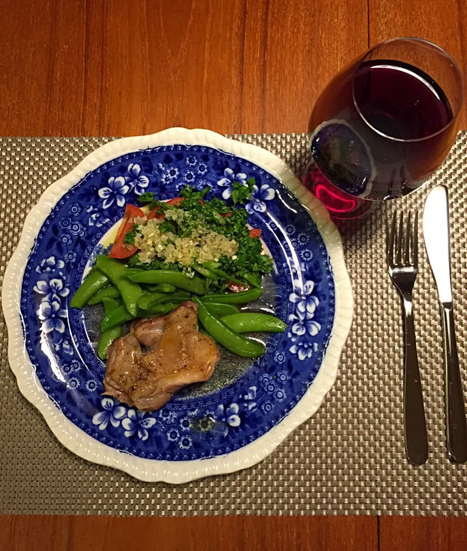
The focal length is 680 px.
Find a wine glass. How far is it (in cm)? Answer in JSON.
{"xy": [383, 125], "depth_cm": 44.1}
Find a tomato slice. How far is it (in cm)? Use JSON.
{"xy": [123, 231], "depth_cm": 51.8}
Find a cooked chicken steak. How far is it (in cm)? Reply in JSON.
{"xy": [159, 359], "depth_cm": 50.0}
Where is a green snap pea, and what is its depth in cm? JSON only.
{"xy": [171, 279], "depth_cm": 50.4}
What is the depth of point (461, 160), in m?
0.530
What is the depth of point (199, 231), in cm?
50.5
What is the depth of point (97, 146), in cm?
54.2
